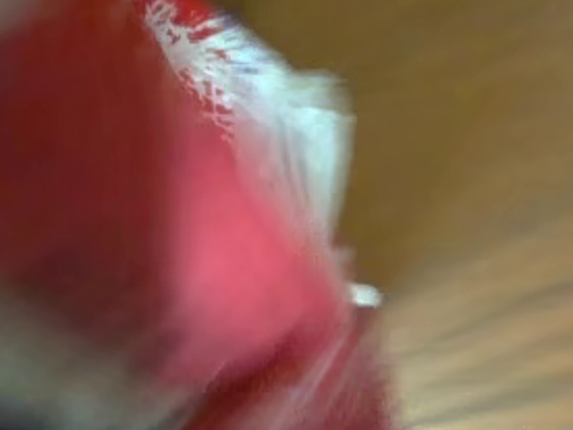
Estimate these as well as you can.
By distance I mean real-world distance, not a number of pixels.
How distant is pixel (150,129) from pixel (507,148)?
roughly 7.3 cm

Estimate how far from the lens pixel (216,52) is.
Approximately 11.2 cm.

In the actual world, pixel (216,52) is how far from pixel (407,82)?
Estimated: 4.7 cm.

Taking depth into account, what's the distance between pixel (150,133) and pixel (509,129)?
Roughly 7.2 cm.

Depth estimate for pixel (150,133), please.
11.0 cm.

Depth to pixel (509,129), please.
Pixel (509,129) sits about 13.6 cm away.

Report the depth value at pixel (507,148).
It's about 13.8 cm away.

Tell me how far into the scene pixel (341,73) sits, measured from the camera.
14.6 cm.

